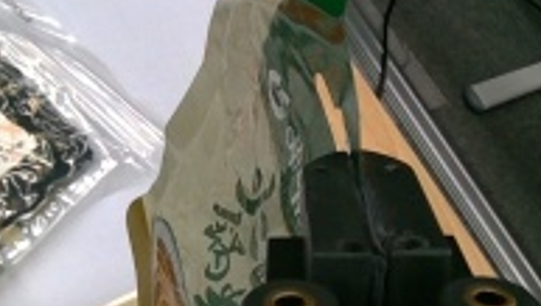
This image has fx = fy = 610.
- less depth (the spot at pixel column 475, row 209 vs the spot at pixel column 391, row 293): spot at pixel column 391, row 293
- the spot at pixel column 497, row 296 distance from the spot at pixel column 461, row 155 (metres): 1.4
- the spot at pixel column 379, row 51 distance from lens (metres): 1.5
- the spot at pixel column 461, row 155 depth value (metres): 1.4
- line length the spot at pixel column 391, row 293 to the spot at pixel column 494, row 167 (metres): 1.5
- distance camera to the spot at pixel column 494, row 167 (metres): 1.4
